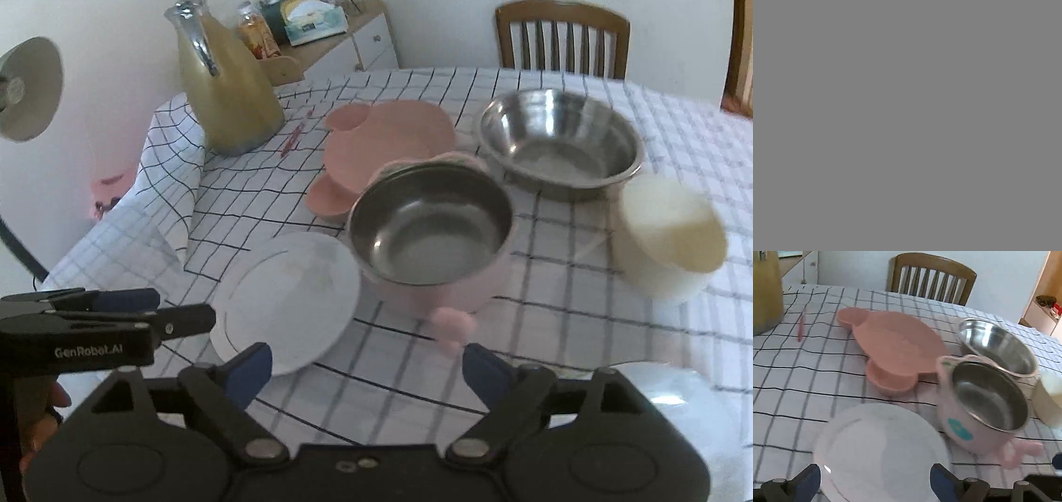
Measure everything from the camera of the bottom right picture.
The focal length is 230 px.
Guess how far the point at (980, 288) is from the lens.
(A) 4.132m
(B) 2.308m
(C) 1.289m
(C)
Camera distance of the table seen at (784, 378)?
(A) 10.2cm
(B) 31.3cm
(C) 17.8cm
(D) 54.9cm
(B)
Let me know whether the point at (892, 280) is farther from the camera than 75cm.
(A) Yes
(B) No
(A)
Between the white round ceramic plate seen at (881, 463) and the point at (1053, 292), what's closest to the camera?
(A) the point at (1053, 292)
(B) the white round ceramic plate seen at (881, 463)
(B)
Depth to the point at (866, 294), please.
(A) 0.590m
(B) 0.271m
(A)
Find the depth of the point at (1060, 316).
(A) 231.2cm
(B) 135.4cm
(A)
